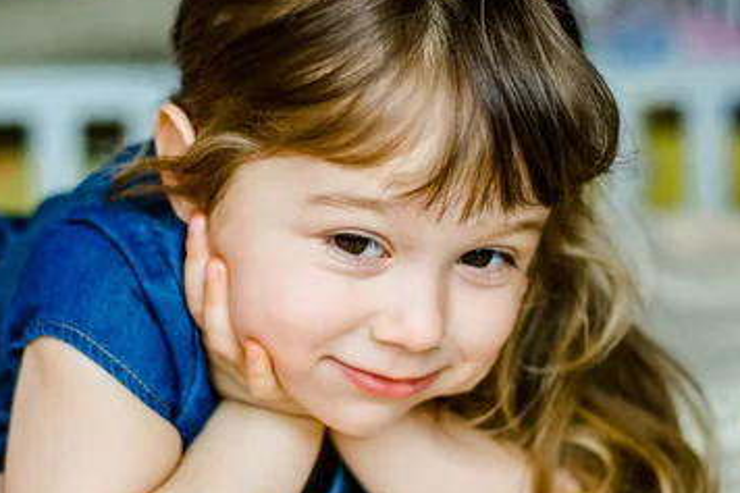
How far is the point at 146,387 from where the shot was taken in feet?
2.53

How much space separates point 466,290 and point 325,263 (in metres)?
0.07

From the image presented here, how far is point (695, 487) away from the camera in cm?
84

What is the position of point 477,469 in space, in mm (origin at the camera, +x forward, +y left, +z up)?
(829, -61, -126)

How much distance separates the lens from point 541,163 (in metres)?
0.71

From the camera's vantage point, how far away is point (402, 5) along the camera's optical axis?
0.70 m

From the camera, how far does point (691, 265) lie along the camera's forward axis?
175cm

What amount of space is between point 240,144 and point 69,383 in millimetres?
150

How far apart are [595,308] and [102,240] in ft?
0.98

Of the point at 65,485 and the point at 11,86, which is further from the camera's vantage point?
the point at 11,86

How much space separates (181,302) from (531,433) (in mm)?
216

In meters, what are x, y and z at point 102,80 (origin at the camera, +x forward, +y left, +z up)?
(2.29, 0.41, 0.26)

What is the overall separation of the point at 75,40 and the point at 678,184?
1.00 metres

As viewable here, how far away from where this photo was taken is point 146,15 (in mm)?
2283

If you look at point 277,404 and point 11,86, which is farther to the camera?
point 11,86

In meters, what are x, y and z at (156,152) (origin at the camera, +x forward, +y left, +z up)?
(0.82, 0.12, 0.05)

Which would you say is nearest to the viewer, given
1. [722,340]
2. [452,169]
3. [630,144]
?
[452,169]

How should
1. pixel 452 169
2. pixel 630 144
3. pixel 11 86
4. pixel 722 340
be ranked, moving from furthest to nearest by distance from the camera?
pixel 11 86
pixel 722 340
pixel 630 144
pixel 452 169

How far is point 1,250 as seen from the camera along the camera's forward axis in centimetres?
107

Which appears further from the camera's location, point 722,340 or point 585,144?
point 722,340

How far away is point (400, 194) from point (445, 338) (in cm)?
8

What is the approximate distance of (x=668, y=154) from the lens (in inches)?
96.1

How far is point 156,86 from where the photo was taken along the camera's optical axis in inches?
91.1
